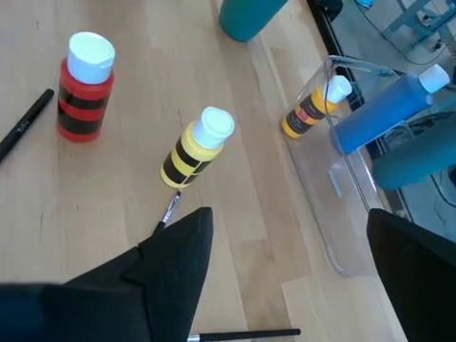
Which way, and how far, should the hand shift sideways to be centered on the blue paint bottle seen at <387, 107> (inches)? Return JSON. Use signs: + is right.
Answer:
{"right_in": 5.8}
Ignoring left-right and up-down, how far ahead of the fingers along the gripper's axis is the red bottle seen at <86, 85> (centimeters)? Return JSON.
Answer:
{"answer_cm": 12.2}
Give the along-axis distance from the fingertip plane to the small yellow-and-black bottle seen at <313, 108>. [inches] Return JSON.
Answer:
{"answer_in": 10.9}
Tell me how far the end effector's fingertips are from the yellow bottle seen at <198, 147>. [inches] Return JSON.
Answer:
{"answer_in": 6.0}
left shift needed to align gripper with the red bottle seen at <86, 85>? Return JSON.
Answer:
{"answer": true}
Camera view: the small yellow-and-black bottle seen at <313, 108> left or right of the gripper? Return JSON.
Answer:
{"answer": "right"}
